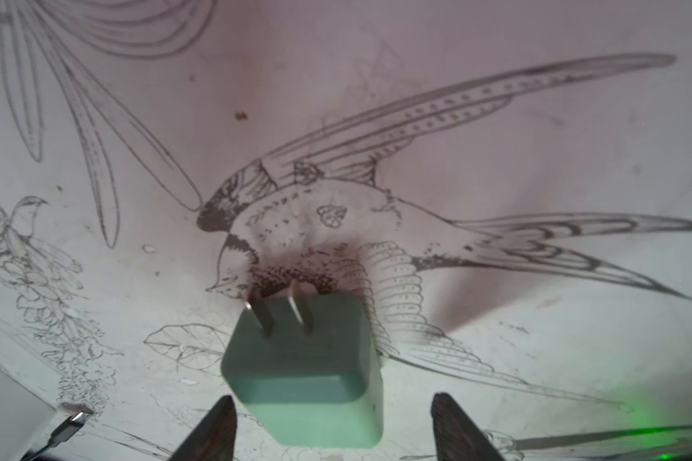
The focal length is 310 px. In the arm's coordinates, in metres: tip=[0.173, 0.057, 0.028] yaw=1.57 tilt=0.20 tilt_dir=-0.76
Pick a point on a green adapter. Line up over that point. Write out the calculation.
Green adapter: pixel (306, 377)
Going straight down, the gripper lands at: (335, 414)
Gap right in the image ≈ -0.008 m
Gap up in the image ≈ 0.021 m
Image right, in the arm's axes = (cos(yaw), sin(yaw)) = (cos(1.57), sin(1.57)) = (0.001, 1.000)
Image up, in the arm's axes = (-sin(yaw), cos(yaw)) = (-1.000, 0.001)
Move = gap right * image right + gap up * image up = -0.008 * (0.001, 1.000) + 0.021 * (-1.000, 0.001) = (-0.021, -0.008) m
Target = tip + move = (0.173, 0.057) + (-0.021, -0.008) = (0.152, 0.049) m
Length of the move = sqrt((-0.021)^2 + (-0.008)^2) = 0.022 m
Lined up to begin with (within 0.02 m)? 0.022 >= 0.02, so no
